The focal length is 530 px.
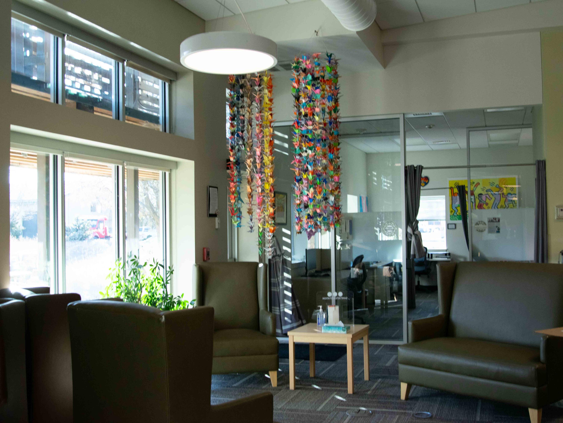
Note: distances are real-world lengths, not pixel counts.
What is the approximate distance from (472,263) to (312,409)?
1920mm

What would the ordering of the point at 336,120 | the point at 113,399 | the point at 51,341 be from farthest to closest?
1. the point at 336,120
2. the point at 51,341
3. the point at 113,399

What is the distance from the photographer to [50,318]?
3.20m

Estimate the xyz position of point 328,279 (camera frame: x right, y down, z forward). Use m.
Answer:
(0.58, 0.84, 6.57)

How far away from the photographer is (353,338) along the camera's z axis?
14.6 ft

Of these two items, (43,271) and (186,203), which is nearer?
(43,271)

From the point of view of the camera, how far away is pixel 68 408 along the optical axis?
329 centimetres

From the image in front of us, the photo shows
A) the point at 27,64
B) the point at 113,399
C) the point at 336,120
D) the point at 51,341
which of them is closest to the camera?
the point at 113,399

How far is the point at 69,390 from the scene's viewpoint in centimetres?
330

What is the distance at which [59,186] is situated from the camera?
4226 mm

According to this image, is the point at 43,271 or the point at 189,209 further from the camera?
the point at 189,209

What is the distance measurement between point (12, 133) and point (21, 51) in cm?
65

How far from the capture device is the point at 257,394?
253cm

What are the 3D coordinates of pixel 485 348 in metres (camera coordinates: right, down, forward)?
(1.52, 1.02, 3.94)

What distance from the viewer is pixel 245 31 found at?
5.70 m

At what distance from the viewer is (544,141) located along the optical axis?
5891 mm

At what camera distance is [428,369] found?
13.1 ft

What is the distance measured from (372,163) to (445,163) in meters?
5.93

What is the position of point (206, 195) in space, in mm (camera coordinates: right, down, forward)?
(-845, -178, 5944)

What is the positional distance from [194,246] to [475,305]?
2.89m

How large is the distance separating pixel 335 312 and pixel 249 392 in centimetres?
102

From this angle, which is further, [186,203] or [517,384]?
[186,203]

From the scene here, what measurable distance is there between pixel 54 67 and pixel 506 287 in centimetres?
409
